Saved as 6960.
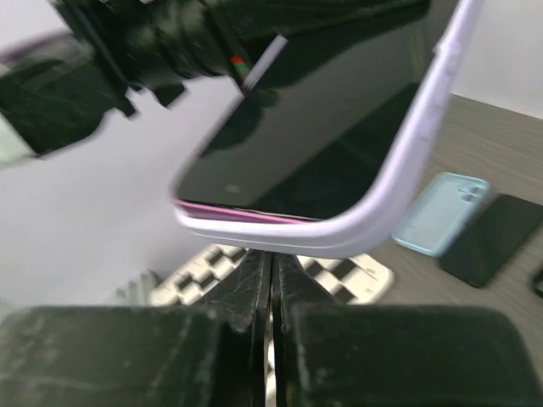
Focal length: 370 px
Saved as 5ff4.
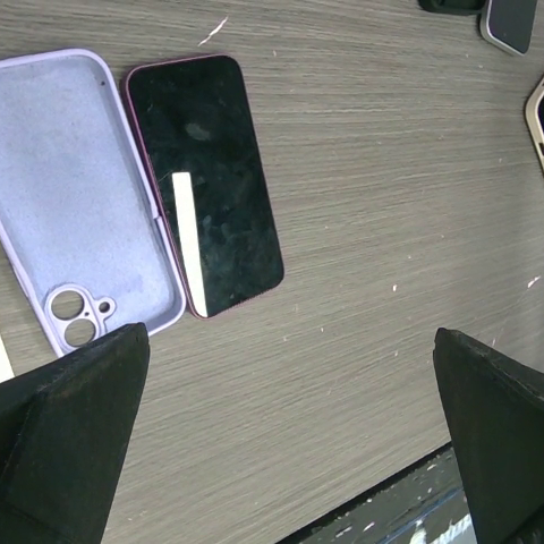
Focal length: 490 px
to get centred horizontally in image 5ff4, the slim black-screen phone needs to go right.
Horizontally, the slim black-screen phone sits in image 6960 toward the right.
